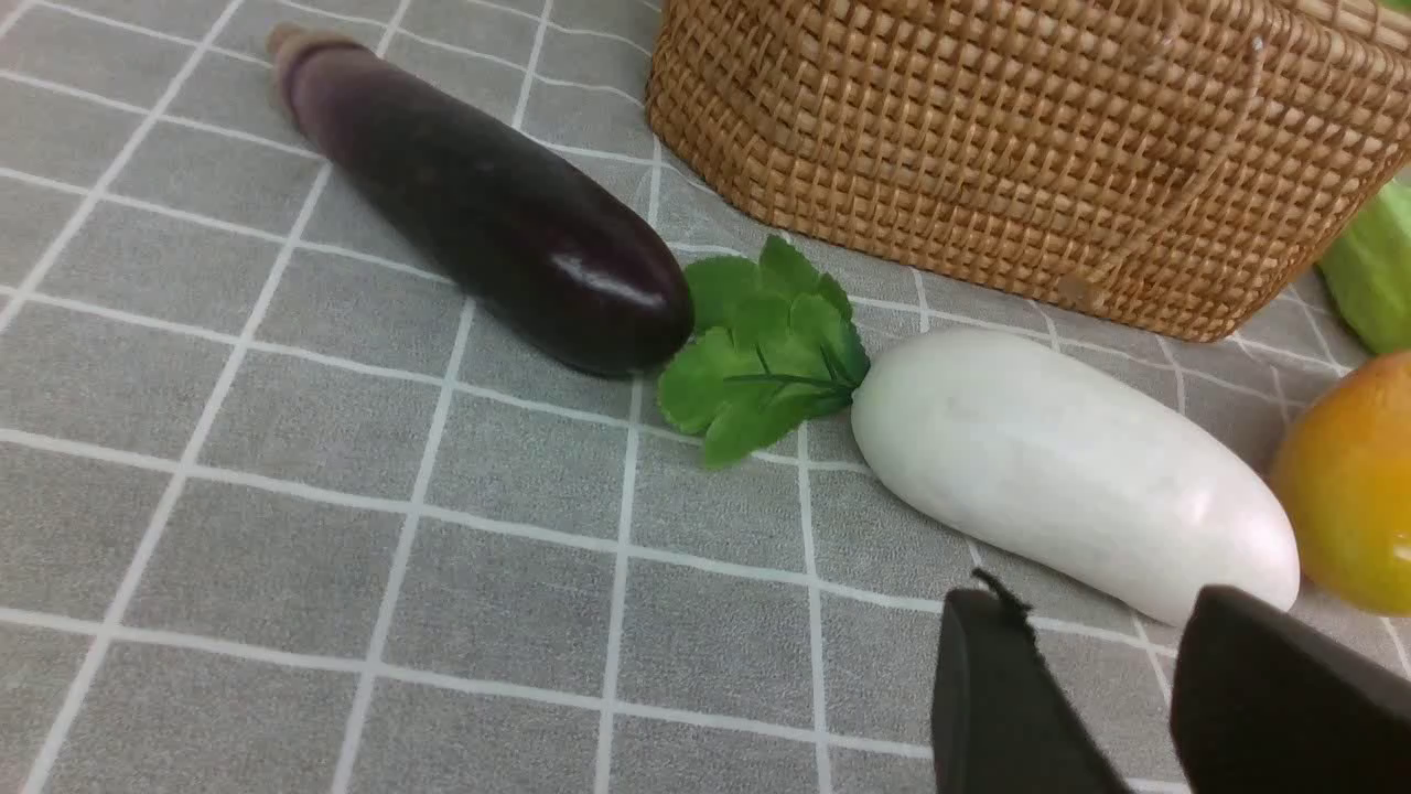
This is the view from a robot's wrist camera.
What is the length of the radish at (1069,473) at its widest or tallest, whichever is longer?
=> 120 mm
